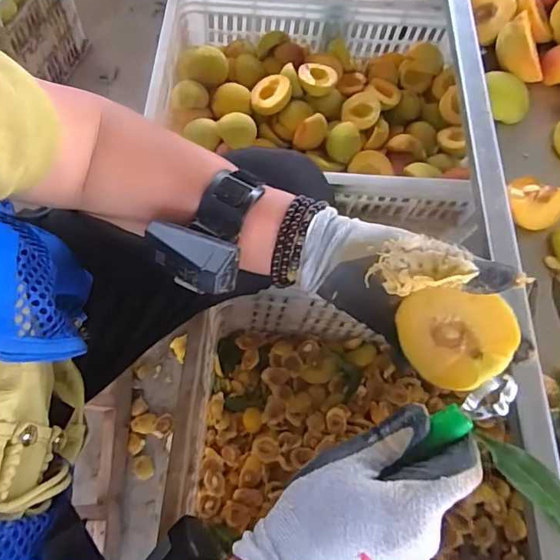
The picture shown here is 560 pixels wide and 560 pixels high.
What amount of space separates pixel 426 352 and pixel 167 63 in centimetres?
57.4

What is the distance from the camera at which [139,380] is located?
78.5 cm

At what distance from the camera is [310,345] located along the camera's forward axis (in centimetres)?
76.2

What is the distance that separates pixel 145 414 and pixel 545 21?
749 mm

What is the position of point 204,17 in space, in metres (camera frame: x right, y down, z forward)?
(-0.134, -0.459, 0.781)

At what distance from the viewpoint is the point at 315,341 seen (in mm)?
767

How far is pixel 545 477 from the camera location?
1.154 ft

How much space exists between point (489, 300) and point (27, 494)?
0.994 ft

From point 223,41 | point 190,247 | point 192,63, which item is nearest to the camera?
point 190,247

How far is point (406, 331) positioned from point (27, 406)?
0.249 metres

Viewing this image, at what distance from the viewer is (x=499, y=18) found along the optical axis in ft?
1.763

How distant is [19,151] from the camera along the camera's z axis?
0.265m

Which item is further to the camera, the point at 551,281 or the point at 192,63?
the point at 192,63

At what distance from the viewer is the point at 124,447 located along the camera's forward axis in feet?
2.442

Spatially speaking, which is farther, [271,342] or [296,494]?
[271,342]

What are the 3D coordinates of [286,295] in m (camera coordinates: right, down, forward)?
(0.004, 0.016, 0.620)

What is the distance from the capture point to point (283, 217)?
33.2 centimetres

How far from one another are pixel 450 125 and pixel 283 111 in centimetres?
27.7

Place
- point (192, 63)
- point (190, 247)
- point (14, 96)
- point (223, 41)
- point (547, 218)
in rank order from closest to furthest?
point (14, 96)
point (190, 247)
point (547, 218)
point (192, 63)
point (223, 41)

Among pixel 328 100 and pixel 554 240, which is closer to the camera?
pixel 554 240

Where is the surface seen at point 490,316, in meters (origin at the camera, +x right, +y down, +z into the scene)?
(0.129, 0.021, 0.321)

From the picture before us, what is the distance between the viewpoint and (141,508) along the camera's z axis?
2.377 feet

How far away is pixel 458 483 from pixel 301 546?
3.46 inches
